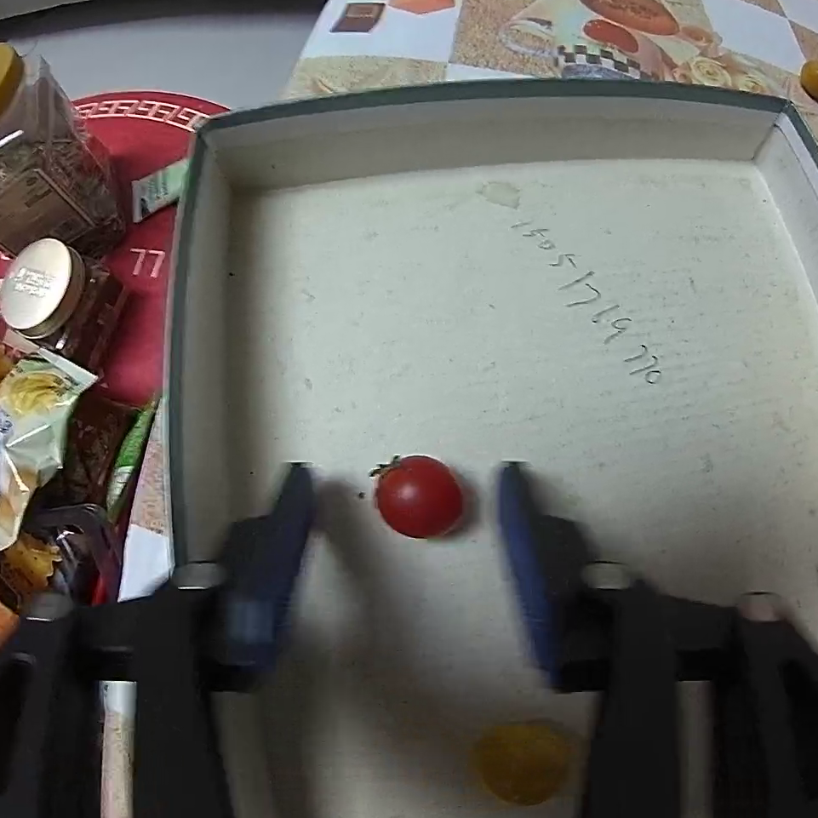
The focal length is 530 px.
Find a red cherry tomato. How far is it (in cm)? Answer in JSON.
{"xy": [416, 490], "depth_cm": 11.5}
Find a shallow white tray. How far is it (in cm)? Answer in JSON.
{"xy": [402, 271], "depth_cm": 15.4}
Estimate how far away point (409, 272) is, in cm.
15.3
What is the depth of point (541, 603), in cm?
7.3
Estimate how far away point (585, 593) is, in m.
0.072
